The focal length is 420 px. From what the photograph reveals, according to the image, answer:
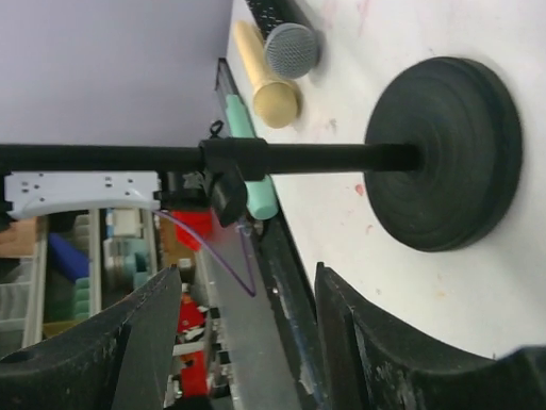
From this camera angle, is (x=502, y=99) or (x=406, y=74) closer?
(x=502, y=99)

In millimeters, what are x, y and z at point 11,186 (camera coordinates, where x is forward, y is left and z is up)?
(536, 342, 24)

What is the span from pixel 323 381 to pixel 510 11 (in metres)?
0.39

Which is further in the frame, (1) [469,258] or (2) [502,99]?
(1) [469,258]

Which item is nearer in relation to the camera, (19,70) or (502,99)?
(502,99)

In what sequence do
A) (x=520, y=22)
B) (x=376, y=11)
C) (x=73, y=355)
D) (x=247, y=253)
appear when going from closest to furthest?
1. (x=73, y=355)
2. (x=520, y=22)
3. (x=376, y=11)
4. (x=247, y=253)

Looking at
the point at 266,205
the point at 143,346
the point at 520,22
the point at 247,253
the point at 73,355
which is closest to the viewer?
the point at 73,355

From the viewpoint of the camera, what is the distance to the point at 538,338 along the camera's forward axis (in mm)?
206

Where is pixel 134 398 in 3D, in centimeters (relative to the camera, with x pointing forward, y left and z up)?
(9.1, 3.1, -4.3)

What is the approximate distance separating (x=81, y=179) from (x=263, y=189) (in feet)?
0.81

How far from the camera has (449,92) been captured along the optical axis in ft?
0.74

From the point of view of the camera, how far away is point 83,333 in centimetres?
8.6

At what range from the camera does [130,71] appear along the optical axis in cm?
79.7

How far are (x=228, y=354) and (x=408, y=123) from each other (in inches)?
32.63

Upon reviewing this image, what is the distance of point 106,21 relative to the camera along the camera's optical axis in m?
0.72

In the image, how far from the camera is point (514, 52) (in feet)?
0.69

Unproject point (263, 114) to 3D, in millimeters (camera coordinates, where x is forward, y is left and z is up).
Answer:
(456, 11, 98)

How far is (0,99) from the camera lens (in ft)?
2.52

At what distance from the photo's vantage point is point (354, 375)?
8.3cm

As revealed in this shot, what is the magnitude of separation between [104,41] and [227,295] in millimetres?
563

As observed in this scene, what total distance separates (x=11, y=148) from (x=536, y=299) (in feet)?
0.81

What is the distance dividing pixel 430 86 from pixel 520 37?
0.159ft

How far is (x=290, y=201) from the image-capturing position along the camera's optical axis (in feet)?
1.69
